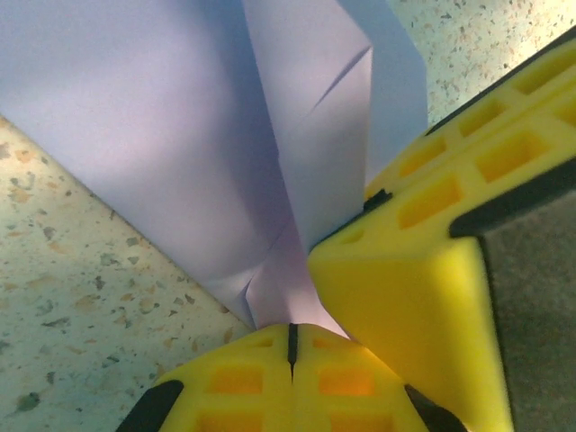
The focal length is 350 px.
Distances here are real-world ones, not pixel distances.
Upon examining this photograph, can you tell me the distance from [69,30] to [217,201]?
44 mm

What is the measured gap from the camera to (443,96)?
12.2cm

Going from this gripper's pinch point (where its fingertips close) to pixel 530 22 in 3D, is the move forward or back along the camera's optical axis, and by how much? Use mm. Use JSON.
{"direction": "forward", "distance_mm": 54}

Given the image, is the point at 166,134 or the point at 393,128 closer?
the point at 166,134

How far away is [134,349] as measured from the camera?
0.077m

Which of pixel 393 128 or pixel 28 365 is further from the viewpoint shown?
pixel 393 128

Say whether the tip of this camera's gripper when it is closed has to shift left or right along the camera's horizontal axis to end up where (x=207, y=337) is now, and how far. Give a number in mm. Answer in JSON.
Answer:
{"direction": "left", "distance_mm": 21}

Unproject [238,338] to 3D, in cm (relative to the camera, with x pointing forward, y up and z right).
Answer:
(8.8, -3.1, -1.2)

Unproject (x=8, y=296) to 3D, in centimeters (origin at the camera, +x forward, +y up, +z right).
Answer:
(6.6, -1.5, -5.3)

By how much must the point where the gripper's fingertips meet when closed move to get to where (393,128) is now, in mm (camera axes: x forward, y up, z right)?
(16, 61, 32)

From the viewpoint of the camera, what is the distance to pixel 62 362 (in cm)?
7.0

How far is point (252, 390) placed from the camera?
0.070 meters

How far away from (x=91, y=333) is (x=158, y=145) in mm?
42

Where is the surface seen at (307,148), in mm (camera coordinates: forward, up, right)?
(62, 12, 3)

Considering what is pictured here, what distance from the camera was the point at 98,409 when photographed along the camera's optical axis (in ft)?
0.241

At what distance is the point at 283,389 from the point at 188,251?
1.45 inches

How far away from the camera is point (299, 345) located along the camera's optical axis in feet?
0.252

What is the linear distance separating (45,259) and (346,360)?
6.3 cm

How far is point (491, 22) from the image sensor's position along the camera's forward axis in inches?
5.28

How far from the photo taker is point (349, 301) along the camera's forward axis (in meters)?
0.062

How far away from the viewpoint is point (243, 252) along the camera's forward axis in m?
0.086

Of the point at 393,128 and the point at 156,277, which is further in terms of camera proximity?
the point at 393,128

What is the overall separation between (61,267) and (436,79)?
12.4 cm

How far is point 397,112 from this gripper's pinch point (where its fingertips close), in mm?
76

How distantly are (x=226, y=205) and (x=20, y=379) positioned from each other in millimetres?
53
